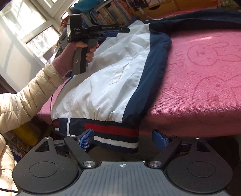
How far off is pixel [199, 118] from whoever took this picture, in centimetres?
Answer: 11.3 cm
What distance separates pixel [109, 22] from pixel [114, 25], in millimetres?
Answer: 468 mm
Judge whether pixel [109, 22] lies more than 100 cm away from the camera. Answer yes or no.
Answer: no
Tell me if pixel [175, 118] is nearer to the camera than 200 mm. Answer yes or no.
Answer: yes
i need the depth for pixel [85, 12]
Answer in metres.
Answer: 0.544 m
